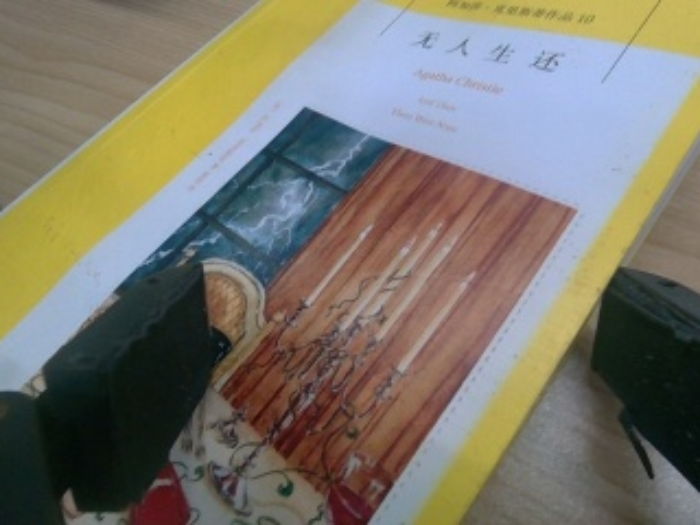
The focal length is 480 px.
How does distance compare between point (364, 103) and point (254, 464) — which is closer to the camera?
point (254, 464)

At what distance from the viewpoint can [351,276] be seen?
0.335 feet

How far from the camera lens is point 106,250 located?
4.78 inches

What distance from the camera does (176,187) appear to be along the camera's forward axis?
0.128 meters

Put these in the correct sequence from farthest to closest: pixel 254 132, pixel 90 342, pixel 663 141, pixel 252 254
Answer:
pixel 254 132 > pixel 252 254 > pixel 663 141 > pixel 90 342

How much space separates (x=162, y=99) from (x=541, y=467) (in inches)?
5.73

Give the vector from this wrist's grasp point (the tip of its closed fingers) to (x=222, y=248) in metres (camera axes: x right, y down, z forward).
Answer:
(-0.041, -0.010, 0.000)

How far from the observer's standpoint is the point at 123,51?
7.72 inches

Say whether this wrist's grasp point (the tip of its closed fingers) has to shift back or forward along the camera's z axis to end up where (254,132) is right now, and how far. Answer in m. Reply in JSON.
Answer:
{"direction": "forward", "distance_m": 0.020}

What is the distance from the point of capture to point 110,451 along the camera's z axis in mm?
62

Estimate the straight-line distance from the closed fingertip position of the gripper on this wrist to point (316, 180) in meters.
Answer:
0.034

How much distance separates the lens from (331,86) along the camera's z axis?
13.5 cm

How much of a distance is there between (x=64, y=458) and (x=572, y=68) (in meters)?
0.129

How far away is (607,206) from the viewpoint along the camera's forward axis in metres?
0.083

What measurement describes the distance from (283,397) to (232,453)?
0.54 inches

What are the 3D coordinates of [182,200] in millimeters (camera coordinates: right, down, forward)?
(-44, -16, 125)

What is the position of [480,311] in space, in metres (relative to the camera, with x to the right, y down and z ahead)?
(0.025, 0.009, 0.091)

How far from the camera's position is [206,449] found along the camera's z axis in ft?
0.273

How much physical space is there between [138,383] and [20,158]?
15.2cm

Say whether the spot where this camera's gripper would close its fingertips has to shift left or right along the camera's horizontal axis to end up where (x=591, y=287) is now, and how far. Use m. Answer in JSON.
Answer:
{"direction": "right", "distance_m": 0.028}

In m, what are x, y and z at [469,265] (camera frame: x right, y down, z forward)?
(0.024, 0.001, 0.096)

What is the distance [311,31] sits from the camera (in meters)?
0.151

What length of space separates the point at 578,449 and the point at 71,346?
9.5 cm

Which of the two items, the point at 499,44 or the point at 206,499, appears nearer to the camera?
the point at 206,499

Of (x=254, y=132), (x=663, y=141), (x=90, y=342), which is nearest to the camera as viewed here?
(x=90, y=342)

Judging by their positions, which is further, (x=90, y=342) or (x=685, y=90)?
(x=685, y=90)

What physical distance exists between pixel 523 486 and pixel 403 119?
0.089 m
